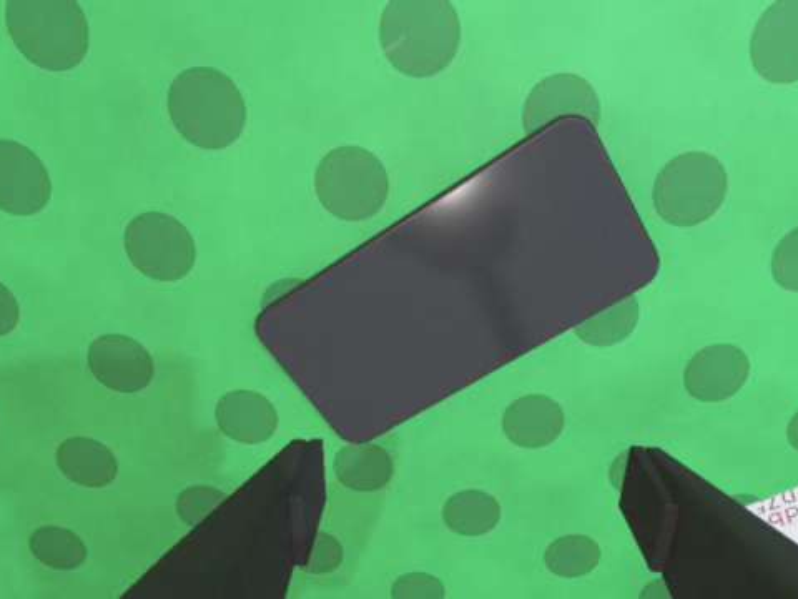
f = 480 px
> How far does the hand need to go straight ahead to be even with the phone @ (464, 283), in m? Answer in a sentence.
Projected onto the approach axis, the distance from the fingertips to the phone @ (464, 283) comes to 0.108 m.
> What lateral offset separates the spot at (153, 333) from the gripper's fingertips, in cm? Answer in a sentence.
Centering the tool tip on the spot at (153, 333) calls for a sideways translation of 13.1 cm left.
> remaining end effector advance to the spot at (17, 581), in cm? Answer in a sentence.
Only counting the approach direction, the spot at (17, 581) is forward of the fingertip plane by 11.6 cm.
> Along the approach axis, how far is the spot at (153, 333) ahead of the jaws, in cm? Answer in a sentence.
Looking down the gripper's axis, the fingertips are behind the spot at (153, 333) by 11.7 cm.
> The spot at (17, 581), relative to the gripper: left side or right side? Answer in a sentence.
Measured against the claw, the spot at (17, 581) lies left.
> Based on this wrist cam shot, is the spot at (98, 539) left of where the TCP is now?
Yes.
